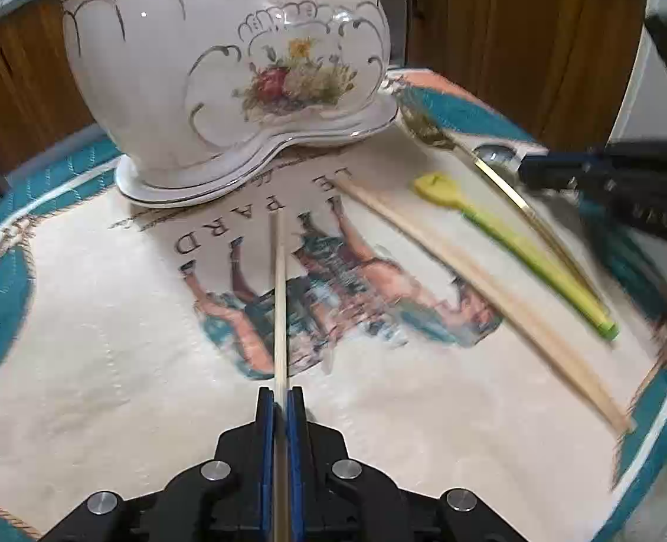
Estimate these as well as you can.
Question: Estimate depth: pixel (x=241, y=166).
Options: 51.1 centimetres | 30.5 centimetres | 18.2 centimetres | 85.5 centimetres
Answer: 18.2 centimetres

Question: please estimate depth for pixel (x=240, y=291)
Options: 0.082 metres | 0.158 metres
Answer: 0.158 metres

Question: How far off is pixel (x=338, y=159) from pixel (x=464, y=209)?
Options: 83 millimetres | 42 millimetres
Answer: 83 millimetres

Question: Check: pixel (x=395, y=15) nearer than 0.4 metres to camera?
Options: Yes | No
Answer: No

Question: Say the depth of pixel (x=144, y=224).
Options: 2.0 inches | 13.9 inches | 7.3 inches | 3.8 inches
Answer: 7.3 inches

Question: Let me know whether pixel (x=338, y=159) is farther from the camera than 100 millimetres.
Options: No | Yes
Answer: Yes

